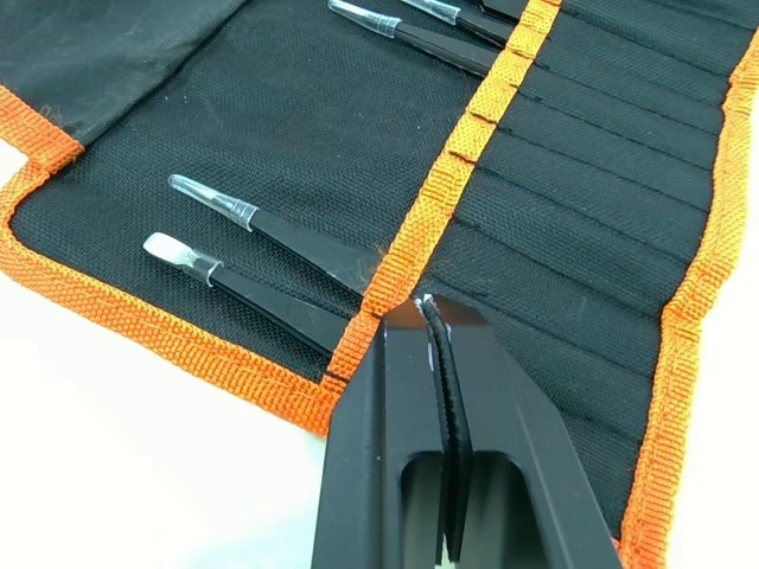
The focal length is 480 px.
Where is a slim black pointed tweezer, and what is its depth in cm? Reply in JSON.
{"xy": [310, 323], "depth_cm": 10.3}
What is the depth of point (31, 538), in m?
0.087
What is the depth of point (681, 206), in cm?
12.0
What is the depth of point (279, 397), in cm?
9.8
